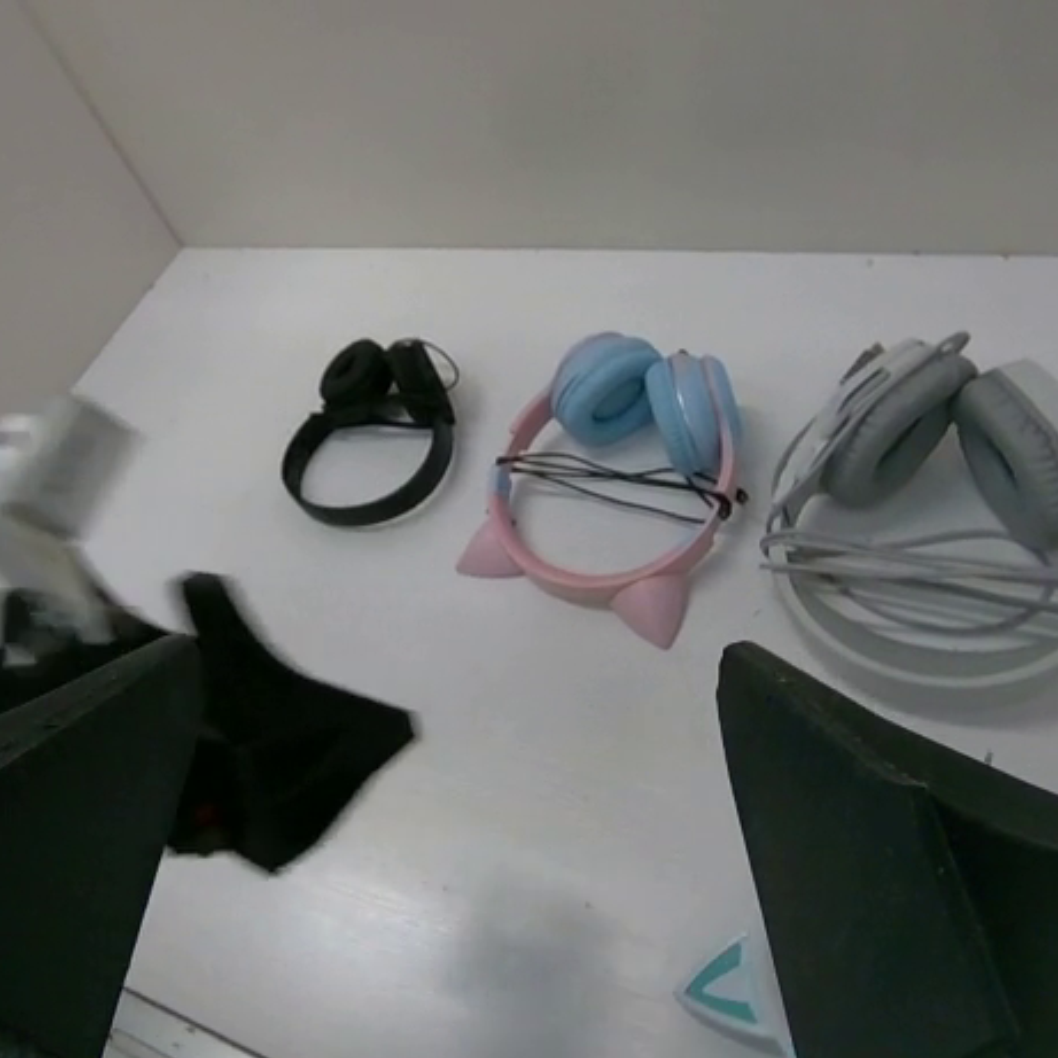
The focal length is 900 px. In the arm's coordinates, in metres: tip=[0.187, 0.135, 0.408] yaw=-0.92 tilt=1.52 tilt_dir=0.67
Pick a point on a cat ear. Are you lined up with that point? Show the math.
Cat ear: at (650, 607)
Going straight down, the gripper lands at: (717, 1030)
Error right in the picture: about -0.007 m
Error up in the picture: about 0.245 m
Picture right, in the arm's axes = (cos(yaw), sin(yaw)) = (cos(-0.92), sin(-0.92)) = (0.606, -0.796)
Picture up, in the arm's axes = (-sin(yaw), cos(yaw)) = (0.796, 0.606)
Move = error right * picture right + error up * picture up = -0.007 * (0.606, -0.796) + 0.245 * (0.796, 0.606) = (0.191, 0.154) m
Goal = tip + move = (0.187, 0.135) + (0.191, 0.154) = (0.378, 0.289) m
Length of the move = sqrt(0.191^2 + 0.154^2) = 0.245 m
Lined up (within 0.02 m)? 0.245 >= 0.02, so no
